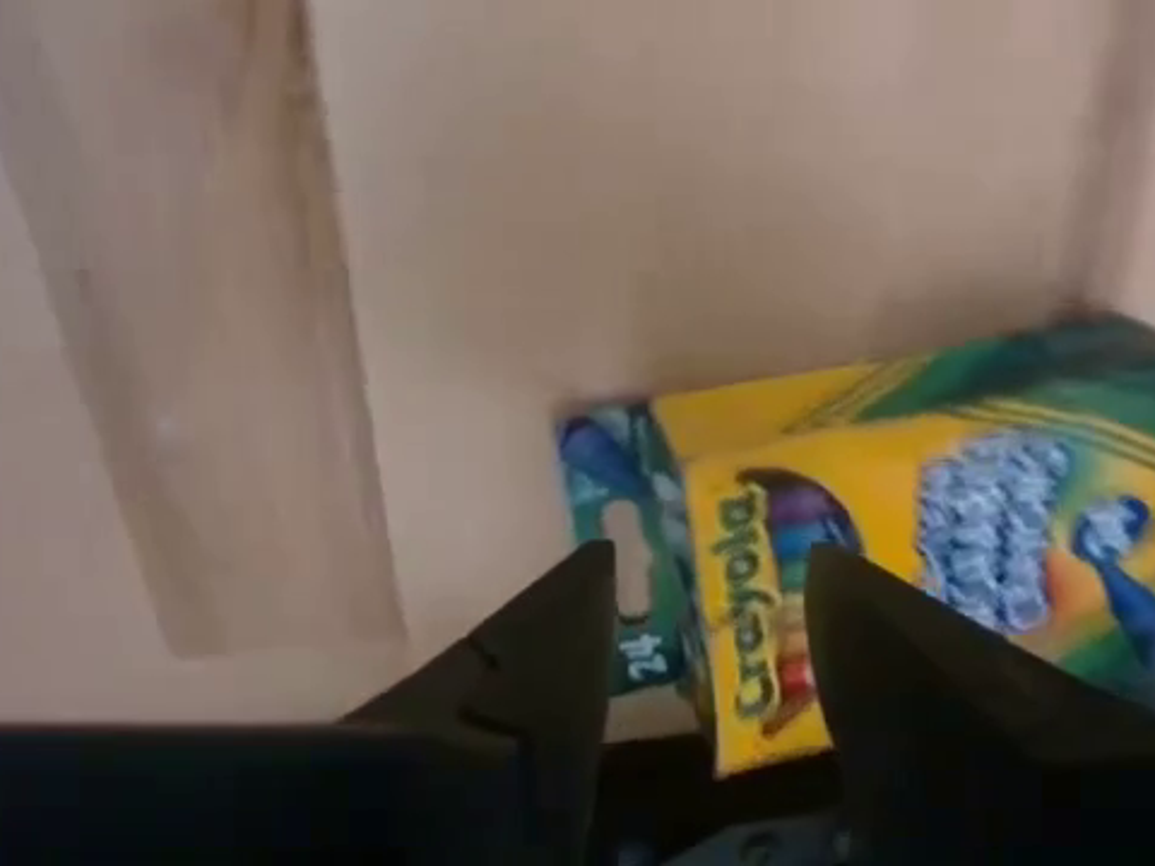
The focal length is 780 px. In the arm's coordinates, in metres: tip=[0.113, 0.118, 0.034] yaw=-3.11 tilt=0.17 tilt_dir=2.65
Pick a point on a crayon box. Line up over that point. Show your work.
Crayon box: at (910, 554)
Spot straight below the gripper: (693, 488)
Offset right in the image: about 0.041 m
Offset up in the image: about -0.016 m
Image right, in the arm's axes = (cos(yaw), sin(yaw)) = (cos(-3.11), sin(-3.11)) = (-1.000, -0.032)
Image up, in the arm's axes = (-sin(yaw), cos(yaw)) = (0.032, -1.000)
Move = offset right * image right + offset up * image up = 0.041 * (-1.000, -0.032) + (-0.016) * (0.032, -1.000) = (-0.042, 0.015) m
New position = tip + move = (0.113, 0.118) + (-0.042, 0.015) = (0.071, 0.133) m
Distance to move = sqrt((-0.042)^2 + 0.015^2) = 0.045 m
Already lined up (within 0.02 m)? 0.045 >= 0.02, so no
